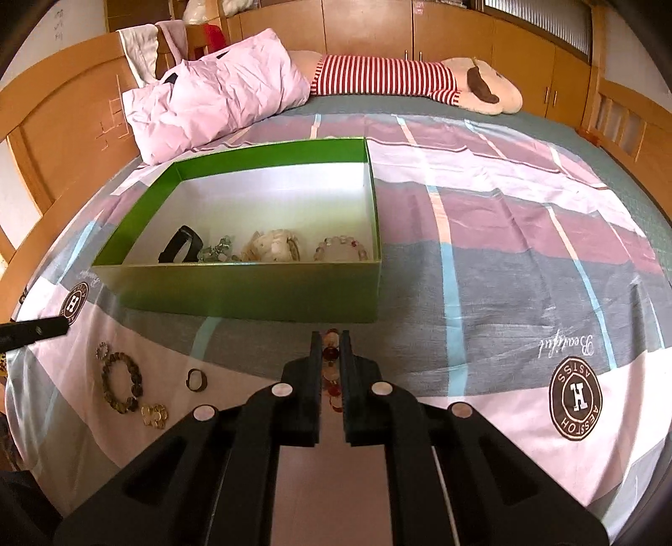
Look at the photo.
<question>How far does the spot at pixel (326, 210) sit from the striped plush toy located at (412, 80)?</question>
<answer>Straight line: 798 millimeters.</answer>
<question>Of the spot at pixel (354, 151) and the striped plush toy located at (412, 80), which sits deeper in the scene?</question>
<answer>That would be the striped plush toy located at (412, 80).</answer>
<question>From the camera, how far is the green box located at (252, 294)?</question>
<answer>183 millimeters or so.</answer>
<question>Report the depth value at the pillow located at (219, 93).</question>
<answer>Looks like 484 millimeters.</answer>
<question>Depth order question: does the bedsheet located at (504, 252) come after the spot at pixel (326, 210) going away from the camera? Yes or no?</question>
<answer>no</answer>
